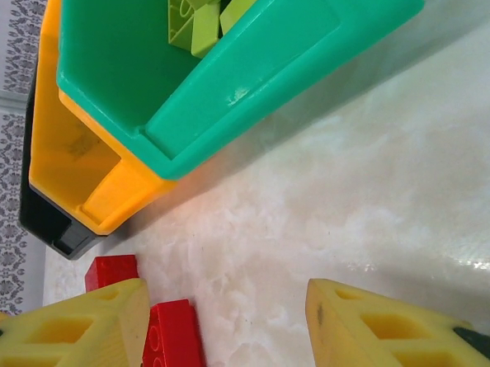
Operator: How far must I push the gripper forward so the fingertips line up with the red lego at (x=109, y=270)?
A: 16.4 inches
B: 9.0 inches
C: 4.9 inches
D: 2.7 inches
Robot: C
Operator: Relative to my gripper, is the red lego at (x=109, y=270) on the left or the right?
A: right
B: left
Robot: B
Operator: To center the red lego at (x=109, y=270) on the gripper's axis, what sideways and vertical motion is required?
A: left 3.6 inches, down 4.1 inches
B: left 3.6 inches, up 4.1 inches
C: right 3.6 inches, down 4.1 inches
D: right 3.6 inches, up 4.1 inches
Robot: A
